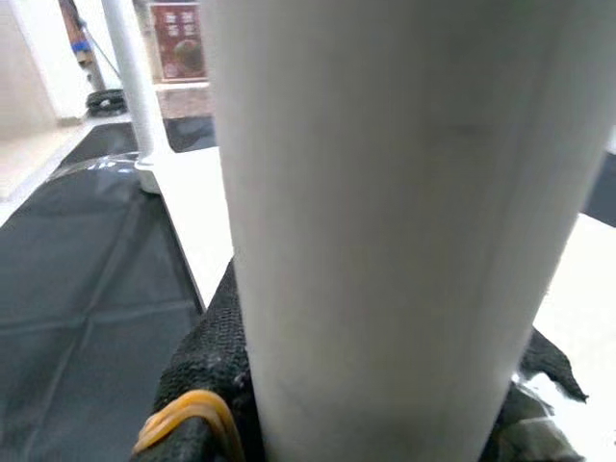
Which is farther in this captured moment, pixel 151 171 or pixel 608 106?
pixel 151 171

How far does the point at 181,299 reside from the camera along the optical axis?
30.4cm

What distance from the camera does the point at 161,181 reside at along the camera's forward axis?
41.0 cm

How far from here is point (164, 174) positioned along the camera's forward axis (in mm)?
423

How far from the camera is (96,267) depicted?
1.133 feet

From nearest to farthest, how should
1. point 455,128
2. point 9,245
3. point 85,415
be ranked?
point 455,128, point 85,415, point 9,245

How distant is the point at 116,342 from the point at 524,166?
290 millimetres

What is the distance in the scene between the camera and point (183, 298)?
12.00 inches

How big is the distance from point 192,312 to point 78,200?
257 millimetres

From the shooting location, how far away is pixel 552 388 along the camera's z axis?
0.065 metres

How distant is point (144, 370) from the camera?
251mm

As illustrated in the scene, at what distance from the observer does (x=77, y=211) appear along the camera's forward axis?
0.431 metres

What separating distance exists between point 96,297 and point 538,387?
12.72 inches

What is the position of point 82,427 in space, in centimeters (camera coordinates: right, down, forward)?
(-12.8, 11.4, 22.0)

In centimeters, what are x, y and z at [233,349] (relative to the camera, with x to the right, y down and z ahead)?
(-1.2, 2.0, 6.4)

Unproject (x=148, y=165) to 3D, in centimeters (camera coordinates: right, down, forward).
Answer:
(-18.5, -7.2, 45.0)

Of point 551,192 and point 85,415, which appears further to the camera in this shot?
point 85,415

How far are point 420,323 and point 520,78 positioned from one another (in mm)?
34

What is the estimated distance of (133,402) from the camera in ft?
0.760

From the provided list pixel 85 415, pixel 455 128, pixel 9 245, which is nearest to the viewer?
pixel 455 128

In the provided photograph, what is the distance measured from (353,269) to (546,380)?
1.67 inches

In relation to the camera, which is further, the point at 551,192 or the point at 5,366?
the point at 5,366

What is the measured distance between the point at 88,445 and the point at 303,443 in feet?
0.678
